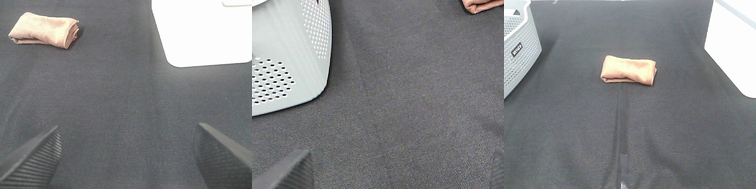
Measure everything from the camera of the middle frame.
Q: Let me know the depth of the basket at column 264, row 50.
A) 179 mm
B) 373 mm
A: B
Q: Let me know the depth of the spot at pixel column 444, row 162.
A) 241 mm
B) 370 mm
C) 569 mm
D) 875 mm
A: B
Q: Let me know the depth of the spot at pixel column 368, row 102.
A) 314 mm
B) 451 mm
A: B
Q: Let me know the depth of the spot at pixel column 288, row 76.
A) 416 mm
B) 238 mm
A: A
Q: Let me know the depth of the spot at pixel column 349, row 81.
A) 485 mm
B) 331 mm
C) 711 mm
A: A
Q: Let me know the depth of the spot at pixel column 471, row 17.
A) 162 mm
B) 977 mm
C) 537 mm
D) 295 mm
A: C
